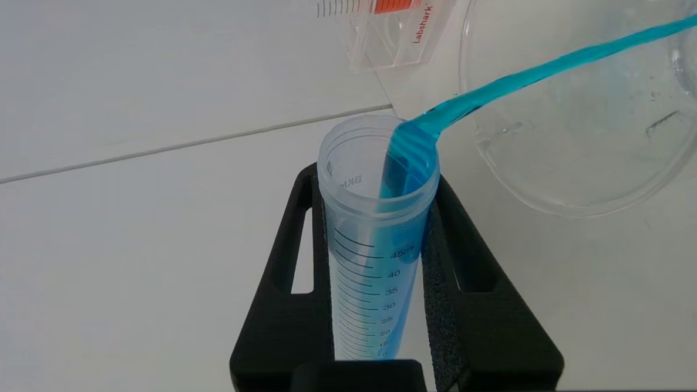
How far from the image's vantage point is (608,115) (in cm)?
21.1

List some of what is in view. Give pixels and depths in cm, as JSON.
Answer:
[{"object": "tipped test tube", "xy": [377, 228], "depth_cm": 10.2}]

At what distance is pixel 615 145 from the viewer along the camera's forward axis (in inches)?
8.38

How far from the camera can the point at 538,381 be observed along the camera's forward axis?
0.212 feet

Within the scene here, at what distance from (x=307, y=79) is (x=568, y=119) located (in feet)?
0.957

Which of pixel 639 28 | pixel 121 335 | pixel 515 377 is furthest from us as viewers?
pixel 121 335

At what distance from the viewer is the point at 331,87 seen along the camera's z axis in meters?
0.444

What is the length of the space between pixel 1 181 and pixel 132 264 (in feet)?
0.512

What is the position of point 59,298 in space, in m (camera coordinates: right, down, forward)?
(-0.242, 0.086, 0.310)

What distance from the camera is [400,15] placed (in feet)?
0.962

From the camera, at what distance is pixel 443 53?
0.332m

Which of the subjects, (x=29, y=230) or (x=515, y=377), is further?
(x=29, y=230)

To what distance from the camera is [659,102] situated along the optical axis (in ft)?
0.598

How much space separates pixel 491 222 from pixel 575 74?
0.525ft

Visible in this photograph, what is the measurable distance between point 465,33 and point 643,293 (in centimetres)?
21.8

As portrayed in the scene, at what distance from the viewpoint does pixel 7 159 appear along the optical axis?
0.354 metres

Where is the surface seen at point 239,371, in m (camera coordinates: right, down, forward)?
(-0.019, 0.030, 0.065)

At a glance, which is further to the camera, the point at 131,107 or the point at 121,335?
the point at 131,107
